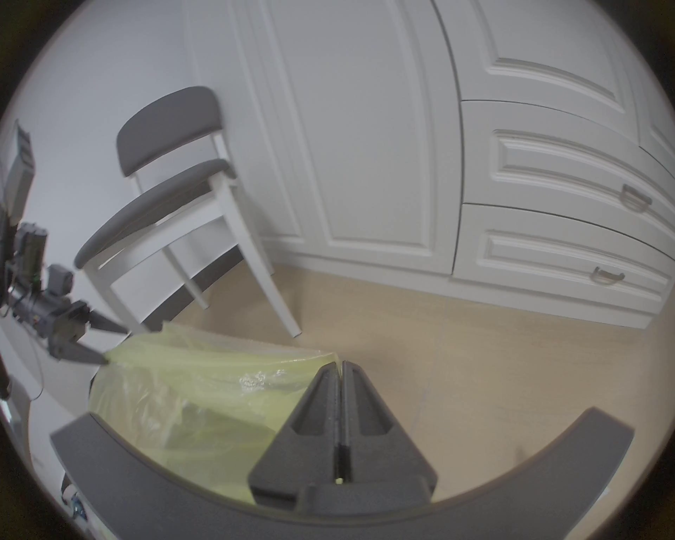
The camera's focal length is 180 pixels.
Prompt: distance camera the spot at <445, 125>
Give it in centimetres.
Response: 22.5 cm.

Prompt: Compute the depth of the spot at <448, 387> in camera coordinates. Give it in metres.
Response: 0.278 m.

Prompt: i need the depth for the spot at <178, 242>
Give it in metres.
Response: 0.661 m.

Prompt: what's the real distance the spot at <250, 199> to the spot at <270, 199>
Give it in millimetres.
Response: 123 mm.

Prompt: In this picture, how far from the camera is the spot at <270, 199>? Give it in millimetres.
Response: 562 mm.

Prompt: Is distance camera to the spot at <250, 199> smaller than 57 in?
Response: Yes.

